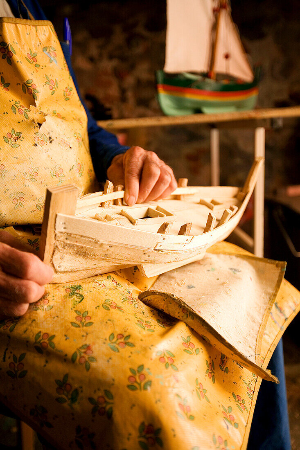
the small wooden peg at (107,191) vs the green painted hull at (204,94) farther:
the green painted hull
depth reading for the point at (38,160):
590 mm
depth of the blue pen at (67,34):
810 mm
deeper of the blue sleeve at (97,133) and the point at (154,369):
the blue sleeve at (97,133)
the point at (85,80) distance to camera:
1637 mm
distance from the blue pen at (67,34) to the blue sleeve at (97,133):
194 mm
